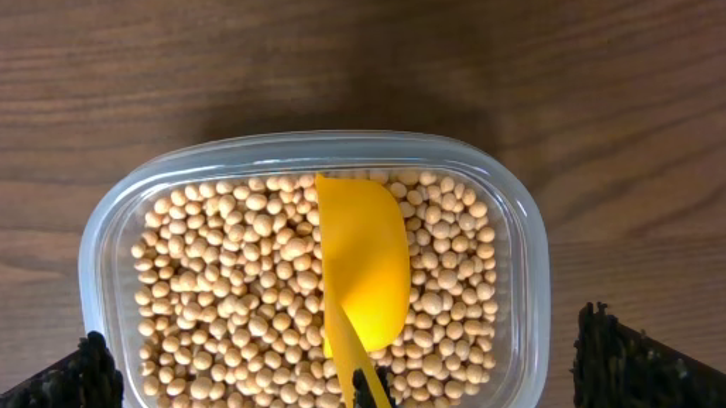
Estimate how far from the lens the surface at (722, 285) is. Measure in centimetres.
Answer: 24.1
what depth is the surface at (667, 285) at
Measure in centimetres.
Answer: 23.9
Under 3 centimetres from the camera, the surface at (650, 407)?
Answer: no
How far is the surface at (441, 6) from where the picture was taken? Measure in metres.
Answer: 0.216
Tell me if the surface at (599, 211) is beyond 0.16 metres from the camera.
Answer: yes
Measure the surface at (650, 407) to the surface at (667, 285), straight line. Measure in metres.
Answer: 0.198
